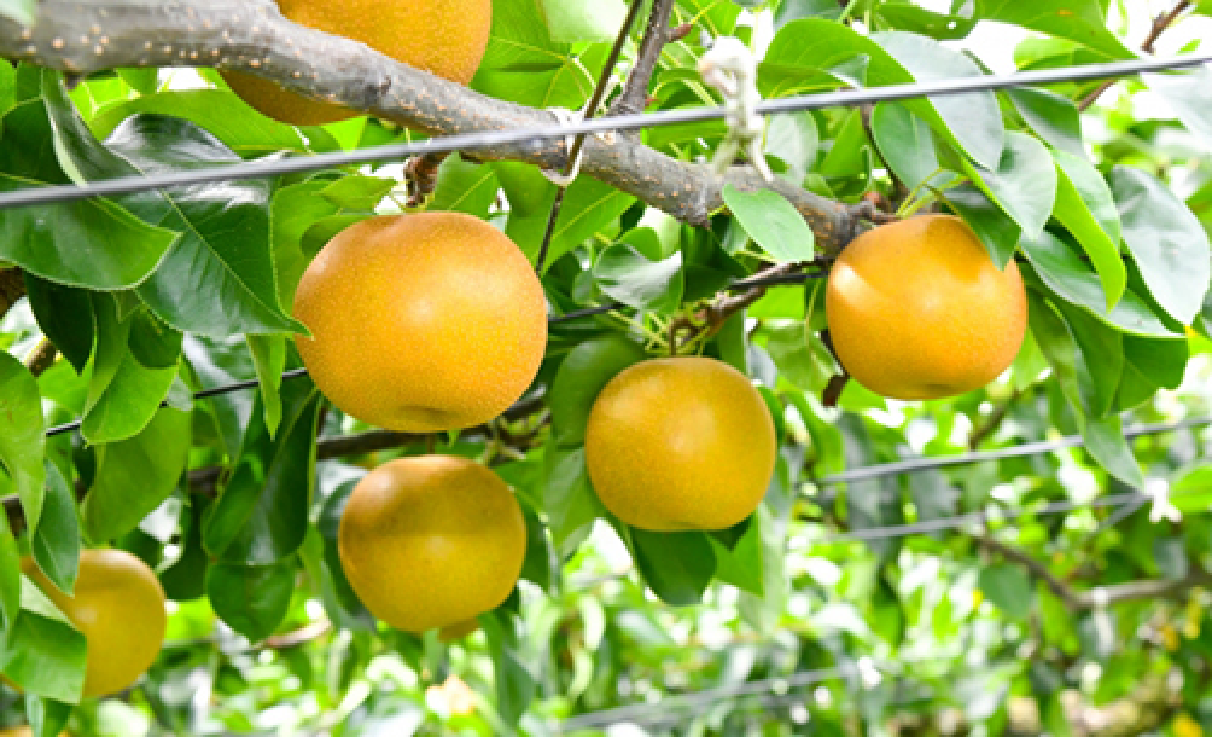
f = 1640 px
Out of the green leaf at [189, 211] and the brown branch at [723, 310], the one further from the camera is the brown branch.
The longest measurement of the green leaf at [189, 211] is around 11.5 cm.
